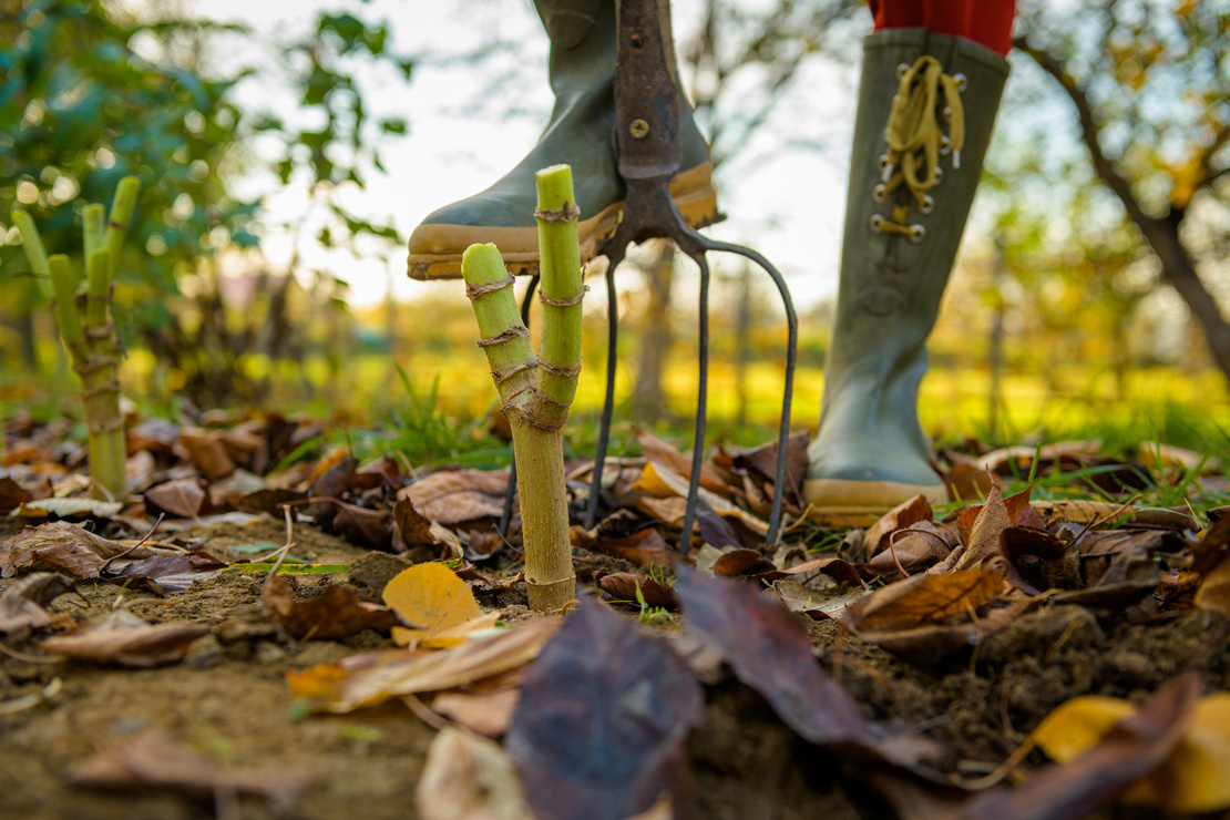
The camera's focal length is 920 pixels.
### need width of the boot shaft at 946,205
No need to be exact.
approx. 0.12m

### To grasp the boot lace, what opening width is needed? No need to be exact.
approx. 0.07m

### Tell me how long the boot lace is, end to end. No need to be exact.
approx. 0.16m

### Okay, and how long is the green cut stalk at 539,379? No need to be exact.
approx. 0.24m

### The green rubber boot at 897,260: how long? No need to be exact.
approx. 0.46m

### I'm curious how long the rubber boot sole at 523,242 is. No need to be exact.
approx. 0.22m

